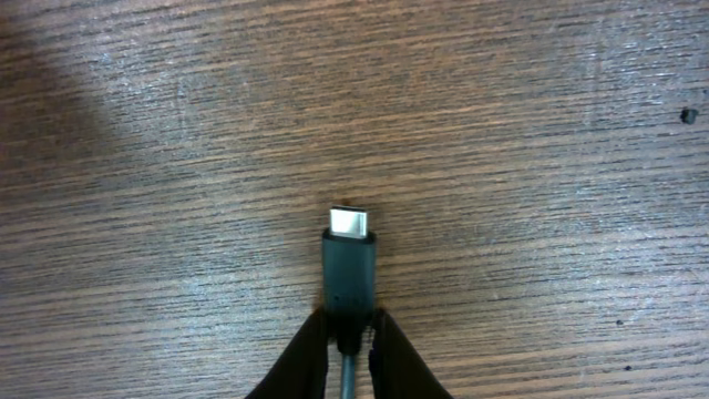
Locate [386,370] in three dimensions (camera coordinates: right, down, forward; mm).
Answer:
(7, 33, 68)

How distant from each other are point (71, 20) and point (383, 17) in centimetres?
6.0

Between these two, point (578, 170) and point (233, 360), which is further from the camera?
point (233, 360)

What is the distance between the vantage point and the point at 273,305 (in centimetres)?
9.3

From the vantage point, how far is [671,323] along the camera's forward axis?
9.3cm

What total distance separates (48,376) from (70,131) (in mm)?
77

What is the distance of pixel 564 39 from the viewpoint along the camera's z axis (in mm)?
69

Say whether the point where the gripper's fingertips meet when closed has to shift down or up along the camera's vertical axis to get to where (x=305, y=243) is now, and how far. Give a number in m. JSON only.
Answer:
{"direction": "up", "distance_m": 0.024}

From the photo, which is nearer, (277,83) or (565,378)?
(277,83)

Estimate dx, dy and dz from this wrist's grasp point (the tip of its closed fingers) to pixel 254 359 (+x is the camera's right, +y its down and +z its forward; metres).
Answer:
(-0.027, 0.010, 0.005)

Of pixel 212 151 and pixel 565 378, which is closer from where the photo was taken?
pixel 212 151

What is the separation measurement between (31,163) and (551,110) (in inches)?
4.47

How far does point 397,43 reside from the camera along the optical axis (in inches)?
2.73

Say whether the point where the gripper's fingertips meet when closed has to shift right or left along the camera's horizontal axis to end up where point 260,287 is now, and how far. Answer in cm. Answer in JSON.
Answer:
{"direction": "left", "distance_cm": 2.3}

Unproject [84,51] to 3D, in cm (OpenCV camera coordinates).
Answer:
(-5.3, -2.9, 7.1)

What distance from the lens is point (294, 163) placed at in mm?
79

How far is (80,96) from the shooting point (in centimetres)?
7.4

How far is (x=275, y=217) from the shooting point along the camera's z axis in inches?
3.30

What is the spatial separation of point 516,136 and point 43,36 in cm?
9.8

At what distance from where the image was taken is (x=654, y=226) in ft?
0.271

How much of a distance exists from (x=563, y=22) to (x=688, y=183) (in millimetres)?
47

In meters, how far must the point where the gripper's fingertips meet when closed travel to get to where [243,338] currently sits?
0.029

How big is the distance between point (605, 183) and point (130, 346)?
0.128 metres

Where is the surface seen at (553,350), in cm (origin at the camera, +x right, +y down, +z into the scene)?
(5.5, 4.1, 9.7)

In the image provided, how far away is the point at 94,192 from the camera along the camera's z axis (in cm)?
8.2
